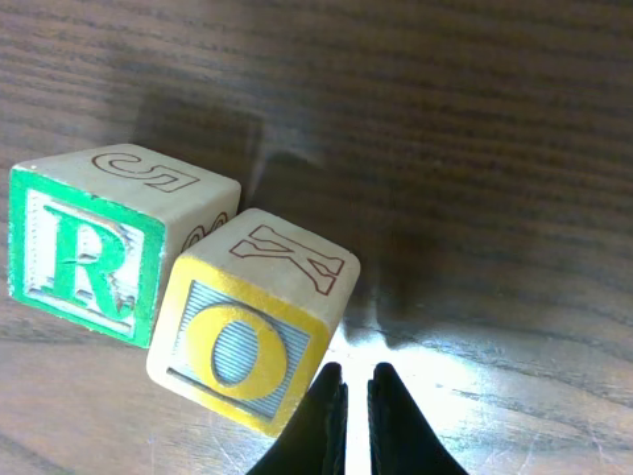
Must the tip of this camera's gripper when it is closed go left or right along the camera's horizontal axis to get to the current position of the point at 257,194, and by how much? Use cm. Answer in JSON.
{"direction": "left", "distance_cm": 2.0}

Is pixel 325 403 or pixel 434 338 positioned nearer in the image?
pixel 325 403

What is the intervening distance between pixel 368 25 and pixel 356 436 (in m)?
0.101

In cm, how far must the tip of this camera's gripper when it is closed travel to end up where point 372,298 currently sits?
2.1

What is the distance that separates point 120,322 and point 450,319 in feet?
0.227

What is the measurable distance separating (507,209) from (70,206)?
3.24 inches

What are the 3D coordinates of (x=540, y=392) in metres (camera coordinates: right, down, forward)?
(0.054, 0.037, 0.098)

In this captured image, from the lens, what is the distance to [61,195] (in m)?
0.076

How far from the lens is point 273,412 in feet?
0.259

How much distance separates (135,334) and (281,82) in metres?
0.057

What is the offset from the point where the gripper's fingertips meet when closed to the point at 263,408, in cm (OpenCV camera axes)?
(-1.7, -0.3, -1.6)

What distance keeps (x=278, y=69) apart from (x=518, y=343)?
81 mm

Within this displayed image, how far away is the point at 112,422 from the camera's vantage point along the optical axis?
13.8 cm

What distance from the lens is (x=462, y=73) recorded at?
80 millimetres

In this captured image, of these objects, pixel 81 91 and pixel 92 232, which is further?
pixel 81 91

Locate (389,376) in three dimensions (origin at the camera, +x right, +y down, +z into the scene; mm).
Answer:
(15, 28, 84)

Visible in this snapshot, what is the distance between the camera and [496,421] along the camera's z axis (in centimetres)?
10.4

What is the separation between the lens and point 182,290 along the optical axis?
3.02 inches

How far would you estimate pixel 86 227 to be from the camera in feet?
0.253

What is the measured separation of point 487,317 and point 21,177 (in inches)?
3.76

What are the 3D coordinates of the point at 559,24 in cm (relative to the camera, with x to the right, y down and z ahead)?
(4.4, -3.9, 7.3)

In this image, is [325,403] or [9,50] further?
[9,50]

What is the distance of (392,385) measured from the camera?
3.13 inches

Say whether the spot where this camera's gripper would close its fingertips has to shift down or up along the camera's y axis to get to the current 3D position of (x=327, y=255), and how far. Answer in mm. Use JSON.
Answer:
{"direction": "up", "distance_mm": 30}

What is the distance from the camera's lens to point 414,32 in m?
0.080
